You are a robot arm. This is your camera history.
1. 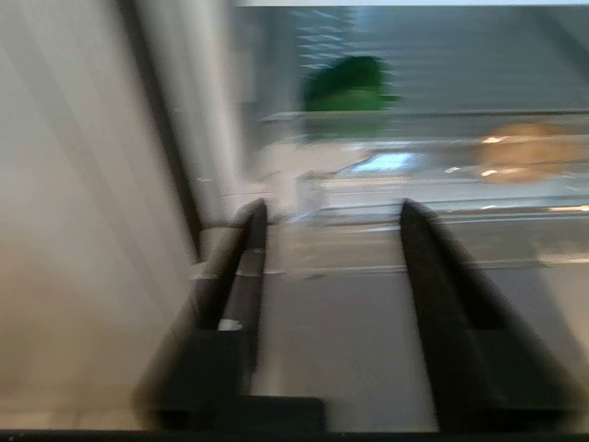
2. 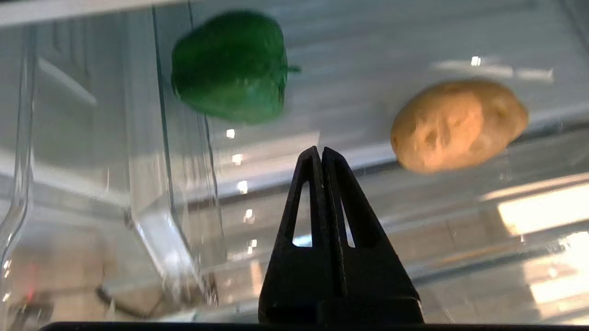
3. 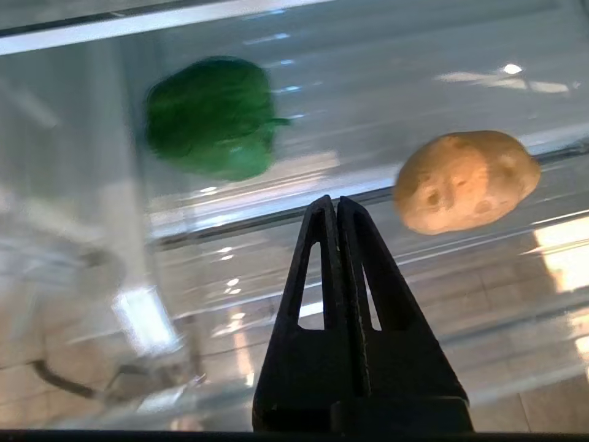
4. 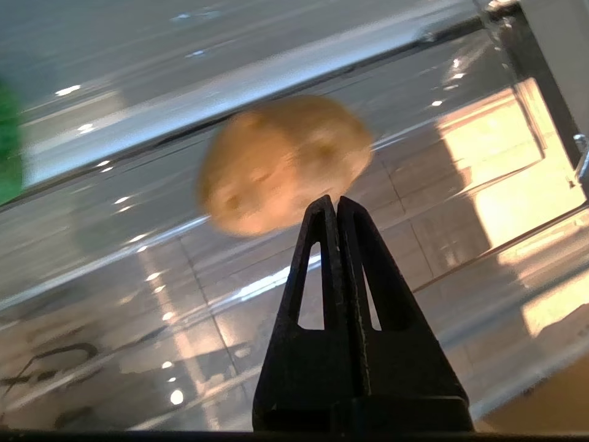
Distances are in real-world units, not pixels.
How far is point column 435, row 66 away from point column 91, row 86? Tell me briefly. approx 0.258 m
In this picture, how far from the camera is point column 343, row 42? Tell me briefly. 0.280 m, roughly.
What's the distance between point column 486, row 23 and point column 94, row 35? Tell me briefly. Looks like 0.300 m.
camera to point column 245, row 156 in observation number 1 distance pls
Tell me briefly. Maybe 0.366 m.
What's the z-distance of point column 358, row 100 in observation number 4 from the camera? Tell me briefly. Approximately 0.317 m.
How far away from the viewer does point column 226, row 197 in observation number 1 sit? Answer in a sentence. It's about 0.387 m away.
